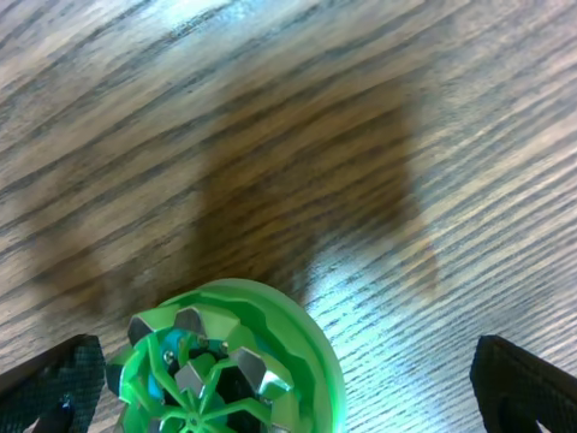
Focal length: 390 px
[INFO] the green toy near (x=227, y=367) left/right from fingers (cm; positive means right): -1.0
